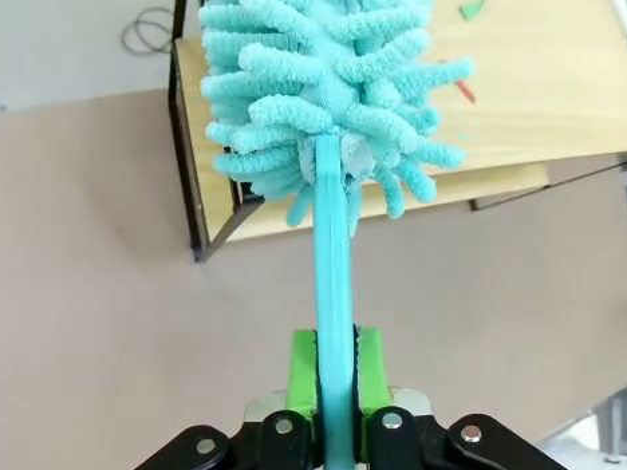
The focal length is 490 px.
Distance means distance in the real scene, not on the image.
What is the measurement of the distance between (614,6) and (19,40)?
1.608 meters

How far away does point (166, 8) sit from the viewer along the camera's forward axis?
1.472 m

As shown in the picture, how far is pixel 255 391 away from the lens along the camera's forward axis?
0.562m

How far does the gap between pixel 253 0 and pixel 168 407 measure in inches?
20.09

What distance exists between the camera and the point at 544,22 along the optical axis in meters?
0.335

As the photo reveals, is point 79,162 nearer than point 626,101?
No

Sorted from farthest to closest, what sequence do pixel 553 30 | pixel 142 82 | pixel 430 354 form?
pixel 142 82
pixel 430 354
pixel 553 30

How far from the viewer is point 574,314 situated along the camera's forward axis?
728 millimetres

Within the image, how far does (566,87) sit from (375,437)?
13.01 inches

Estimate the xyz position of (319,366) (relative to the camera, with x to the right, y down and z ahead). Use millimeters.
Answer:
(2, 34, 125)

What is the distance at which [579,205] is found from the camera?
0.765 meters

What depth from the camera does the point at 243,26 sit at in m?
0.134

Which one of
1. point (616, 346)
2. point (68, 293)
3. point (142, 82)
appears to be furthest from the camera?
point (142, 82)

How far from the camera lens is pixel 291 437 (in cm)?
10.0

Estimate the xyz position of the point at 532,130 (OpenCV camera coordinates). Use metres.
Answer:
(0.152, -0.072, 0.309)

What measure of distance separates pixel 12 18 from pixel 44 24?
0.423ft

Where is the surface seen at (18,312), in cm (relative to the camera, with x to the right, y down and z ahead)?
(-34.2, 9.2, 48.9)

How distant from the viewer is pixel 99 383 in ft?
1.666

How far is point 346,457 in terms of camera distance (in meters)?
0.121

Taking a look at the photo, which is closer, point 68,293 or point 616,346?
point 68,293

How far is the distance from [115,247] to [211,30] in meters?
0.451

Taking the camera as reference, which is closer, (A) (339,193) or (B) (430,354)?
(A) (339,193)
